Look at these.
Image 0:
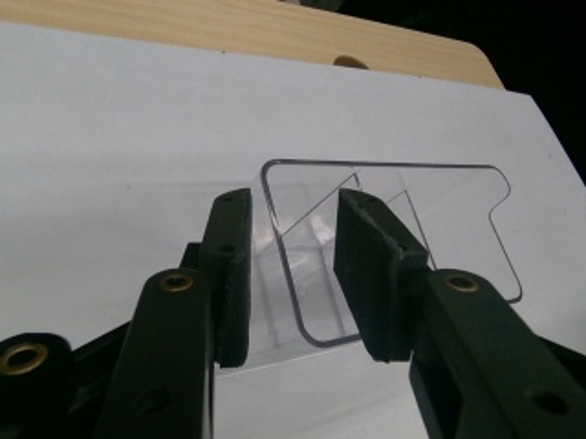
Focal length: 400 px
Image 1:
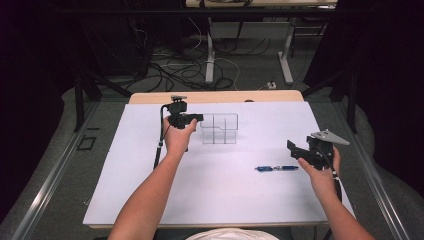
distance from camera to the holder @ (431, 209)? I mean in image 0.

31.9cm

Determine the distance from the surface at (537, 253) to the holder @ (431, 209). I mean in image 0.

11.9cm

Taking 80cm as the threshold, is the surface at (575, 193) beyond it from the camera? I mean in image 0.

no

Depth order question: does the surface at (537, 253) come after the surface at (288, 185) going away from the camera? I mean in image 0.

yes

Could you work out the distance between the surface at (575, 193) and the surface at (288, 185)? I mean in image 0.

35.0cm

